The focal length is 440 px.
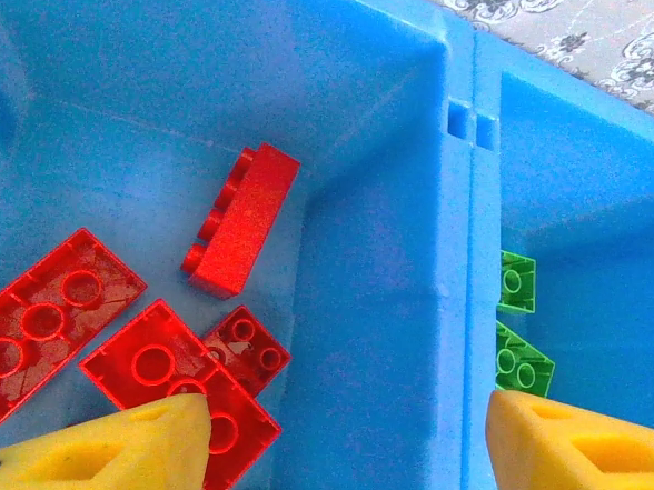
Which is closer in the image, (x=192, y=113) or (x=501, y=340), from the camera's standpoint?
(x=192, y=113)

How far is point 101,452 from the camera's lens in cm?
7.1

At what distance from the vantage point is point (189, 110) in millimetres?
180

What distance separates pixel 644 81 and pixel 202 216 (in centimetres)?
25.5

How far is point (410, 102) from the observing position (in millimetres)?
141

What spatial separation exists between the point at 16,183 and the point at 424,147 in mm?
155

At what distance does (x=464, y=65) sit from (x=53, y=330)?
0.527ft

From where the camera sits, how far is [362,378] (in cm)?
14.3

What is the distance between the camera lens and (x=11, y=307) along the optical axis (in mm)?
149

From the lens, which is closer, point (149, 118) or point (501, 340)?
point (149, 118)

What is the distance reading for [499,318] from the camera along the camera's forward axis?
0.259 m

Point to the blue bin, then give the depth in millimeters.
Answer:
(468,265), 120 millimeters

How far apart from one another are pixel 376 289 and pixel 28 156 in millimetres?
147

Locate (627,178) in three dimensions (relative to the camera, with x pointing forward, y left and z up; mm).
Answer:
(196, -139, 31)

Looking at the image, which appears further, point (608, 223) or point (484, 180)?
point (608, 223)

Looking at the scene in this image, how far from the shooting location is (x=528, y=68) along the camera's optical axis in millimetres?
146

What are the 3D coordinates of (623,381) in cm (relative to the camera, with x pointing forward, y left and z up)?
(21.2, -14.9, -6.9)

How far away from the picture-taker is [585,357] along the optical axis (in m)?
0.232
